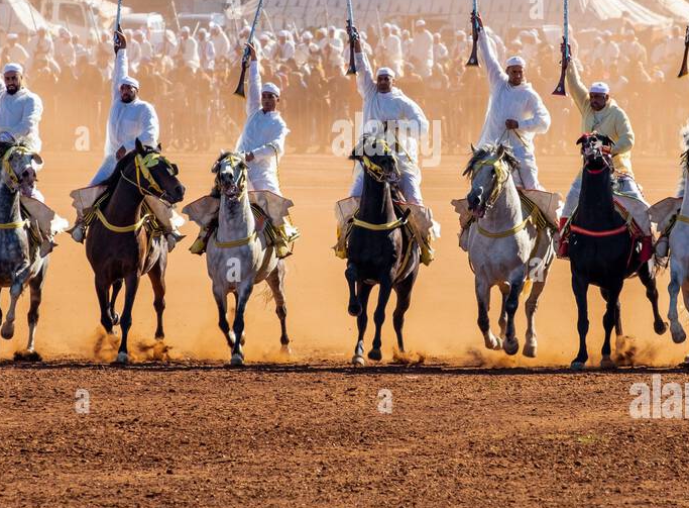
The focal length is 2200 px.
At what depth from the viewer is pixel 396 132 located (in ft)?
65.4

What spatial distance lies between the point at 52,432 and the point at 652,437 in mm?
4299

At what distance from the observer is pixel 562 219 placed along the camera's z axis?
19.6 meters

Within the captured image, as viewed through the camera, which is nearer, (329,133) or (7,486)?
(7,486)

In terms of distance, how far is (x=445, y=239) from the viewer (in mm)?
28066

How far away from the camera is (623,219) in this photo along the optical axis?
61.4 feet

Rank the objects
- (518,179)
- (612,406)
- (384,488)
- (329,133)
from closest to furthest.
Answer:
(384,488) → (612,406) → (518,179) → (329,133)

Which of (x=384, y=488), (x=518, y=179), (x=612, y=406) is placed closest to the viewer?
(x=384, y=488)

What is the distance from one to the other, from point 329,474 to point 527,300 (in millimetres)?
5930

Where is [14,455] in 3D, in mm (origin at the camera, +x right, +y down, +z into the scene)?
(-2269, 1387, 15228)

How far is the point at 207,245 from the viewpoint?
63.7ft

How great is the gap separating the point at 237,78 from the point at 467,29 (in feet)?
33.7

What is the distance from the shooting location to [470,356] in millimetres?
19785

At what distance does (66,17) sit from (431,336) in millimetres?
37563

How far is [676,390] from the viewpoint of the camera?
1724 cm

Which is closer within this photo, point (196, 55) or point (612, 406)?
point (612, 406)

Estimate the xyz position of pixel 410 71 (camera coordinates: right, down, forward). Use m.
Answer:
(1.26, -3.50, 42.12)

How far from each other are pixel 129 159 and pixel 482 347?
3.81 m

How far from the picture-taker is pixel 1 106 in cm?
1983

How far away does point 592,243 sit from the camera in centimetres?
1861

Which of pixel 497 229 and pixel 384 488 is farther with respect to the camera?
pixel 497 229

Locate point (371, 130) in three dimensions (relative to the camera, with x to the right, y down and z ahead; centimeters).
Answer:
(24, -110, 1972)

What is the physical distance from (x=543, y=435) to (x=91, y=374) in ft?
14.8
